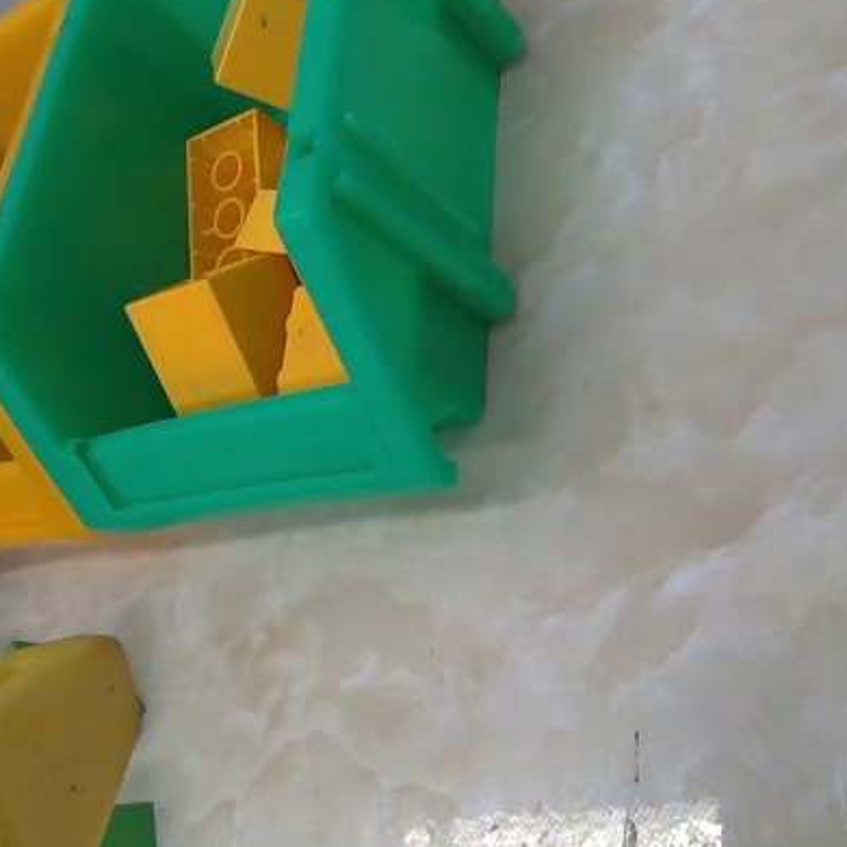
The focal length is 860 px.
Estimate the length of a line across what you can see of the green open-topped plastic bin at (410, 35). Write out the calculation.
Real span: about 13.0 cm
Opposite edges: (12, 172), (493, 188)
Span in pixels = sqrt((493 - 12)^2 + (188 - 172)^2) = 481 px
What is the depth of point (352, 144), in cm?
17.3
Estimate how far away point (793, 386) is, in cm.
18.1
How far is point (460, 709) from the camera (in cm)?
19.4
